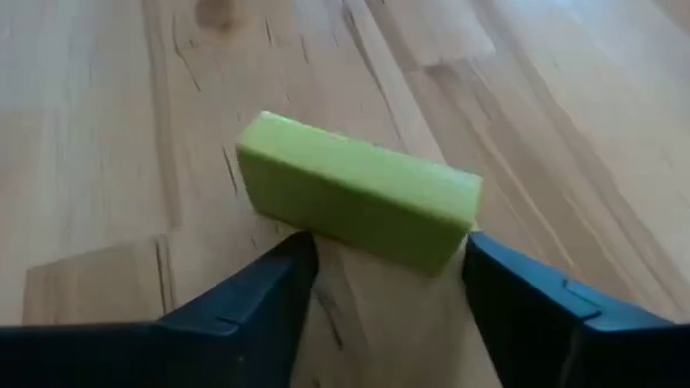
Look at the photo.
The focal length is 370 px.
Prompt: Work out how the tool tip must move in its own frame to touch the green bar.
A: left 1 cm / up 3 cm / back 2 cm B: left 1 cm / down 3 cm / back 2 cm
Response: A: left 1 cm / up 3 cm / back 2 cm

